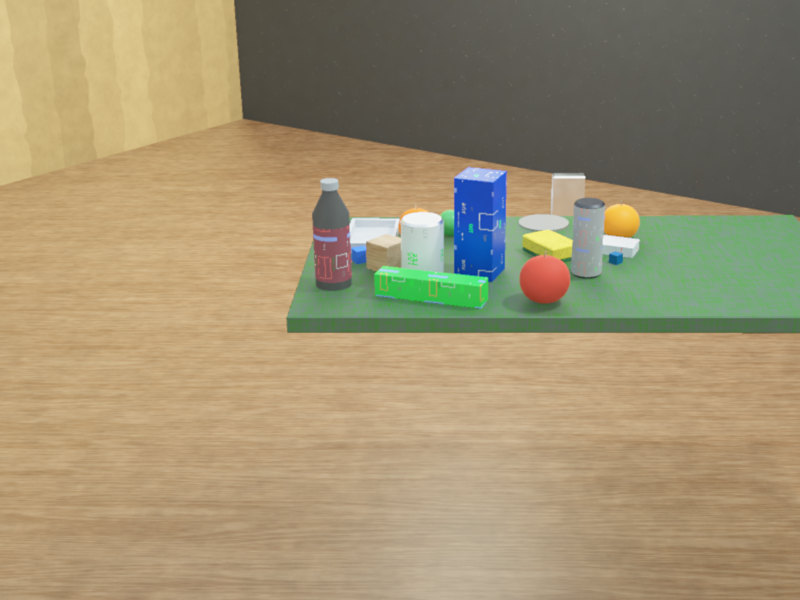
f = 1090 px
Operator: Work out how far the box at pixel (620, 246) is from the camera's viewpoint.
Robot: ~6.6 ft.
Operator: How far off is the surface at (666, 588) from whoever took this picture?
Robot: ~7.1 ft.
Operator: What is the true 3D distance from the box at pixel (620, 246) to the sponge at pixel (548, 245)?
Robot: ~0.4 ft.
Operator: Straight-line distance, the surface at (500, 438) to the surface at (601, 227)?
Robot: ~3.1 ft.
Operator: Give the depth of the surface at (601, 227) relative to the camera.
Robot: ~6.2 ft.
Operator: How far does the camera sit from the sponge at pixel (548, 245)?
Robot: ~6.5 ft.
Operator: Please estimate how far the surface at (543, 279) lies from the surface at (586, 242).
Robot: ~0.5 ft.
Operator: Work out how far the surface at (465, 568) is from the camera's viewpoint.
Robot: ~7.3 ft.
